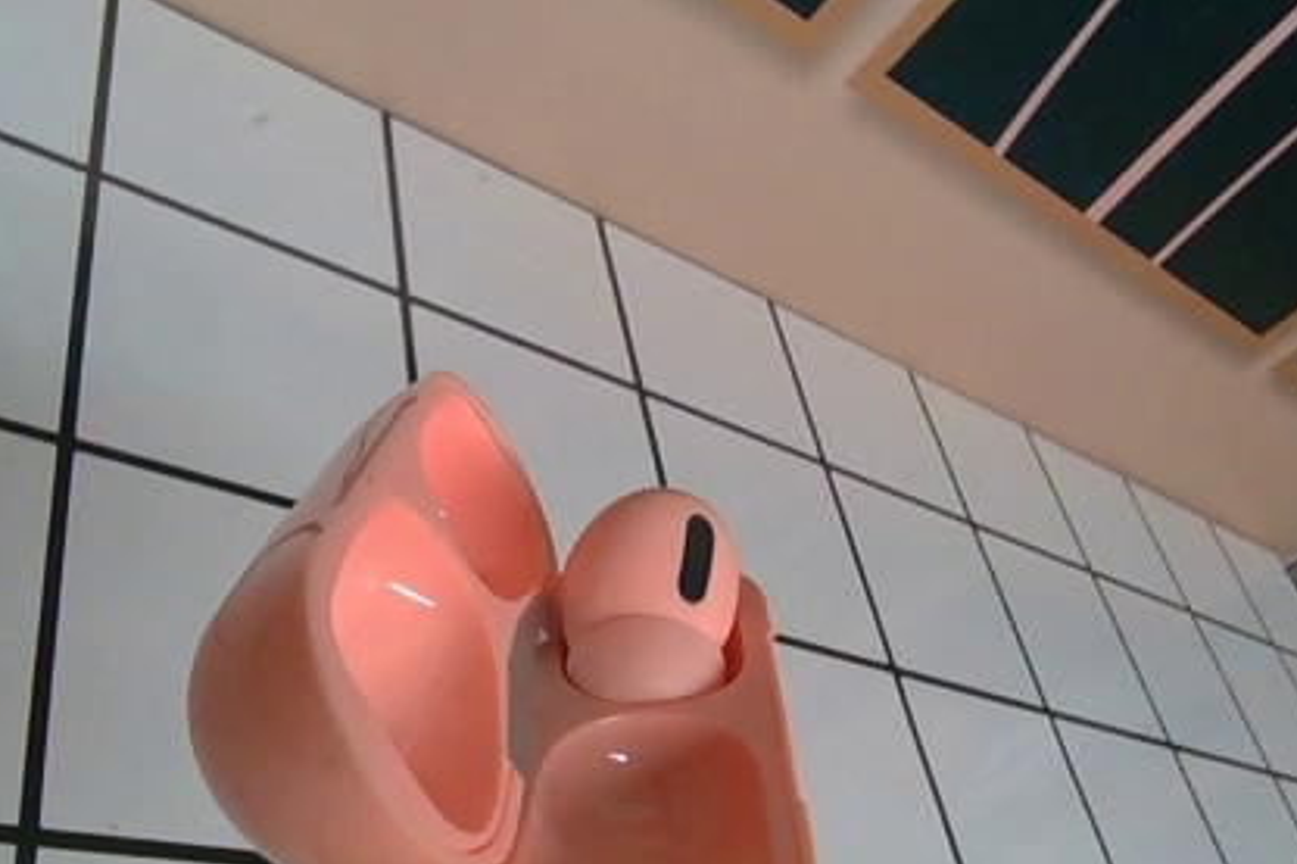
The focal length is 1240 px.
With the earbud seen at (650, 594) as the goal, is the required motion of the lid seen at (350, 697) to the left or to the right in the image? right
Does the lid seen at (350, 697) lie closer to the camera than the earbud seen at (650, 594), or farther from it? closer
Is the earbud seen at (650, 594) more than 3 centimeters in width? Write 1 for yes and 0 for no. 0
